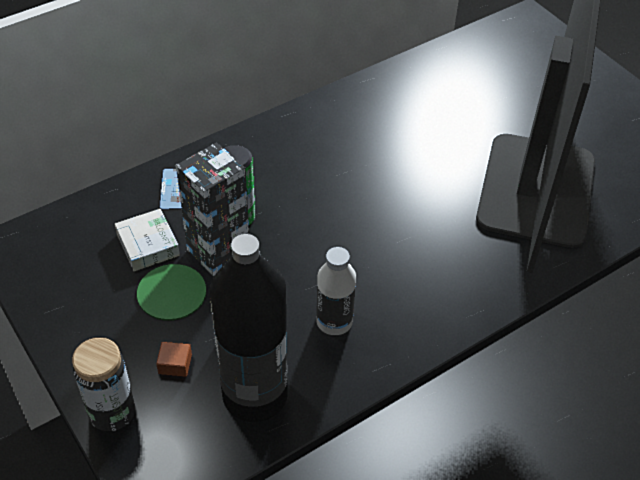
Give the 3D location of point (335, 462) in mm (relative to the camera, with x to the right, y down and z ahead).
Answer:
(36, 515, 2187)

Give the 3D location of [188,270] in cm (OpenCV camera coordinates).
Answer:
(-19.4, 4.5, 139.7)

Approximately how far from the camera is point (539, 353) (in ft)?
7.847

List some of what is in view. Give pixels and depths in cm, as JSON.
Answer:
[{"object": "monitor", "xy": [555, 131], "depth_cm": 130.0}, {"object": "bottle", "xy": [336, 293], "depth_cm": 125.8}]

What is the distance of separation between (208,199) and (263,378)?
0.263 metres

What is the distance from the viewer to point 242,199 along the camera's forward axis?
4.355ft

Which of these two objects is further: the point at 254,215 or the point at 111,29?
the point at 111,29

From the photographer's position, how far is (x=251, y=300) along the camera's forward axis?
1055 mm

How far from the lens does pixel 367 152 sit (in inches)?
61.81

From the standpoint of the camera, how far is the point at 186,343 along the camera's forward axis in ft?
4.326

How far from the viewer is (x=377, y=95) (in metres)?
1.663

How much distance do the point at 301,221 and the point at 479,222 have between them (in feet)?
0.906

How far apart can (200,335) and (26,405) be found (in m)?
0.995

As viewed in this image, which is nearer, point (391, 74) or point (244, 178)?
point (244, 178)

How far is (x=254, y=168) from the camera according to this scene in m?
1.541

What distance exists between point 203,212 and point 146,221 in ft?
0.549

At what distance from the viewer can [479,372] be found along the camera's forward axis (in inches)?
92.59

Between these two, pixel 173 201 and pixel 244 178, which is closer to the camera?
pixel 244 178
